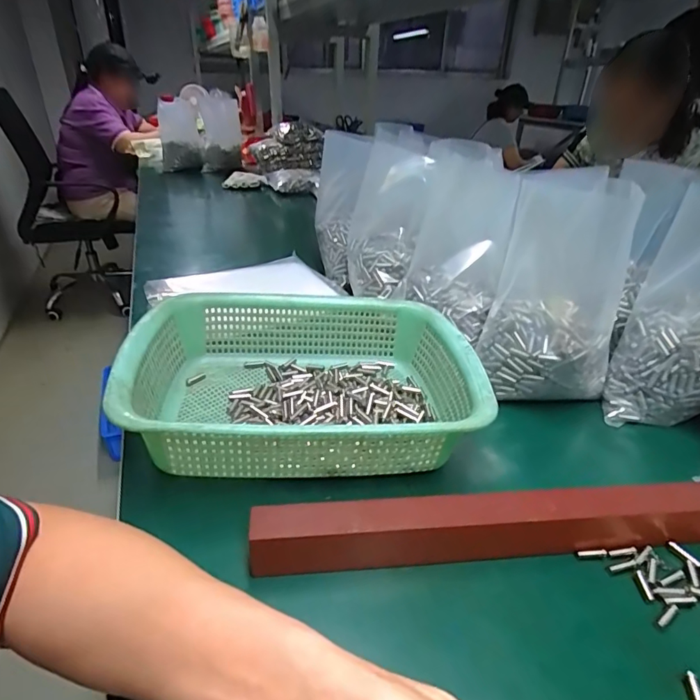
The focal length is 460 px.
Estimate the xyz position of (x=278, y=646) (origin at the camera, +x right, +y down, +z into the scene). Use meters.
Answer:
(-0.030, 0.126, 0.197)

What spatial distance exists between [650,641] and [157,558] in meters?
0.292

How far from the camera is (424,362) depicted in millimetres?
489

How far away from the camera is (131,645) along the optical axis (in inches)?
8.58

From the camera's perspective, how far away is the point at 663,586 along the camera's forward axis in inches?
12.00

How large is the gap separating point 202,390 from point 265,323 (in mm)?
98

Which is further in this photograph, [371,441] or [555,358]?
[555,358]

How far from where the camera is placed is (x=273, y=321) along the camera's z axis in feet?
1.640

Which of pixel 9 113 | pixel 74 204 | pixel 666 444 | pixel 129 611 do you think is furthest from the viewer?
pixel 74 204

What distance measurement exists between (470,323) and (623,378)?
164mm

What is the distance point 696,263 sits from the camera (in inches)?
16.74

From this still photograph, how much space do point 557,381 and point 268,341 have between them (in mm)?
302

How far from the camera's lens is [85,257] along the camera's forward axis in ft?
6.998

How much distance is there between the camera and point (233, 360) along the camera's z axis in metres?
0.500

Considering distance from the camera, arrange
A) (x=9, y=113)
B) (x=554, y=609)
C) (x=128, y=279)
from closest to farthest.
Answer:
(x=554, y=609) < (x=9, y=113) < (x=128, y=279)

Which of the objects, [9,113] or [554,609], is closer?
[554,609]

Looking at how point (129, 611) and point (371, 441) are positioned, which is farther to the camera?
point (371, 441)

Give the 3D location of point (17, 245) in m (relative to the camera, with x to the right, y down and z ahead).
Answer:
(-1.347, -0.422, 1.866)

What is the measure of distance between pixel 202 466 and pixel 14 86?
219.4 cm

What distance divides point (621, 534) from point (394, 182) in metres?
0.497

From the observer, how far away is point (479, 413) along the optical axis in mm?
347

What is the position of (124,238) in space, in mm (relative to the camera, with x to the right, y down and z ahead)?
(-1022, -507, 2089)

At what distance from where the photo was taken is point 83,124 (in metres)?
1.732
